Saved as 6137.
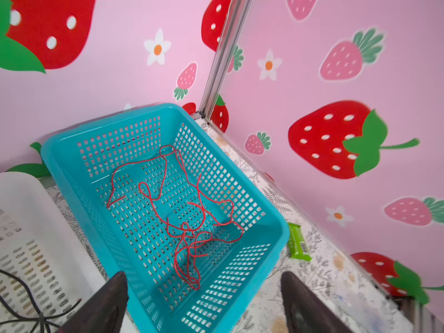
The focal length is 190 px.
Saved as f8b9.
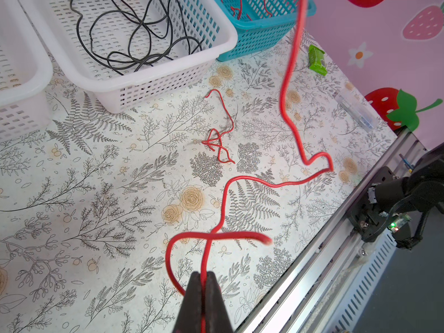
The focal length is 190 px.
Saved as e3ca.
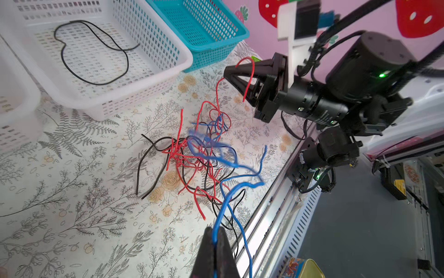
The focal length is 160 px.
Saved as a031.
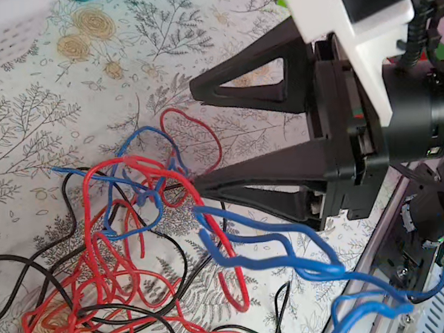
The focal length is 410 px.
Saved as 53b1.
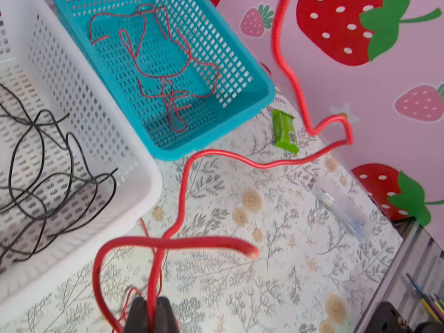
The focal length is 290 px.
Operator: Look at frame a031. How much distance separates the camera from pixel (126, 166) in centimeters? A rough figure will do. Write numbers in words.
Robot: thirty-nine centimetres
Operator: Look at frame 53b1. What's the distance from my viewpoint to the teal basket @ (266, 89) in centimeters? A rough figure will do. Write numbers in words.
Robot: forty-eight centimetres
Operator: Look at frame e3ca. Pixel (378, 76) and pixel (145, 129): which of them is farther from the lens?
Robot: pixel (145, 129)
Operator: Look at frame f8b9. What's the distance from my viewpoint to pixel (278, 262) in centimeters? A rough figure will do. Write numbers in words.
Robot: thirty-one centimetres
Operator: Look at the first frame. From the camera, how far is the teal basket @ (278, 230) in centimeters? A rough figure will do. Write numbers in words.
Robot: thirty-three centimetres
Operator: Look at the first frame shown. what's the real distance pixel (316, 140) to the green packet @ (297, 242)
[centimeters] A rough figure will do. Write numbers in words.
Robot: twenty-two centimetres
